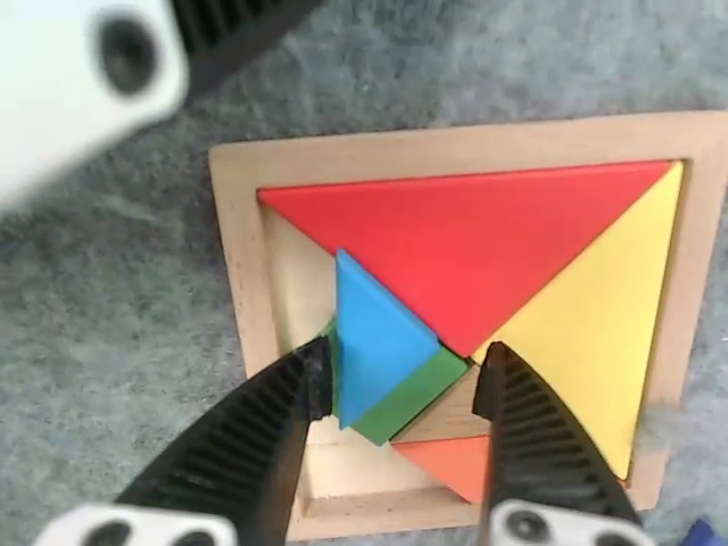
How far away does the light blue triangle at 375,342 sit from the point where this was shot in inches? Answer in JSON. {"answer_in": 4.8}
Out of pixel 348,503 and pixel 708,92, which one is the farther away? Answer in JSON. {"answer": "pixel 348,503"}
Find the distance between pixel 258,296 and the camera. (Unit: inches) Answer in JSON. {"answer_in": 4.9}
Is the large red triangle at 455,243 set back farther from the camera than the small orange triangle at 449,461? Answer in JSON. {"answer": false}
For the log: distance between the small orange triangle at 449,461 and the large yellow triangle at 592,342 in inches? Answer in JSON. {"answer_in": 2.0}
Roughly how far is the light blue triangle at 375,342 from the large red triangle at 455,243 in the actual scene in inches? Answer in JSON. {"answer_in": 1.2}
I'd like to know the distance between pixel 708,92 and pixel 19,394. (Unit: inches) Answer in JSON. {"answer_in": 7.6}
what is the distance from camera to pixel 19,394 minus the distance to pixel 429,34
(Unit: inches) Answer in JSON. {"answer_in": 1.1}
